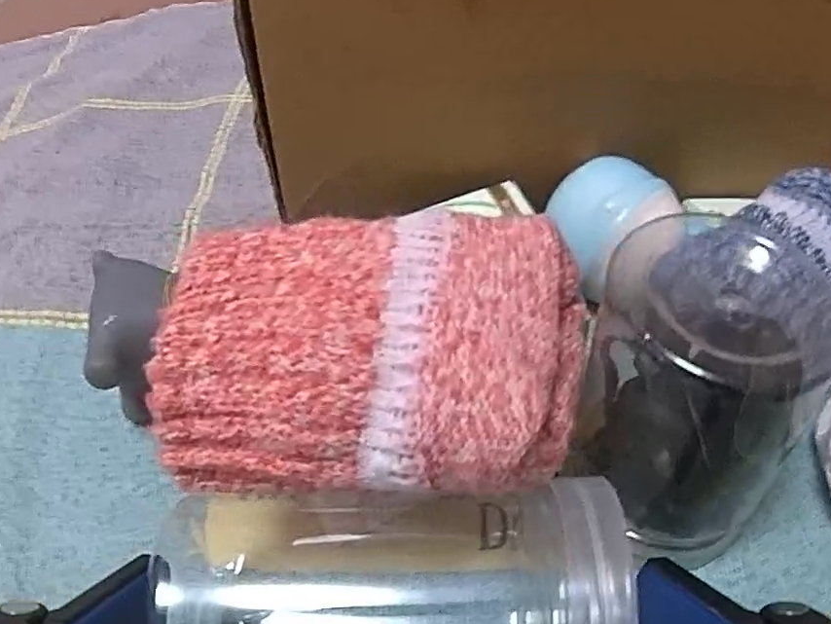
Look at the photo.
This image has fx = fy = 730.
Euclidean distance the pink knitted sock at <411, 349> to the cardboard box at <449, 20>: 4.6 inches
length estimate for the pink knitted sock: 3.2 inches
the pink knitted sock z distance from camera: 5.1 inches
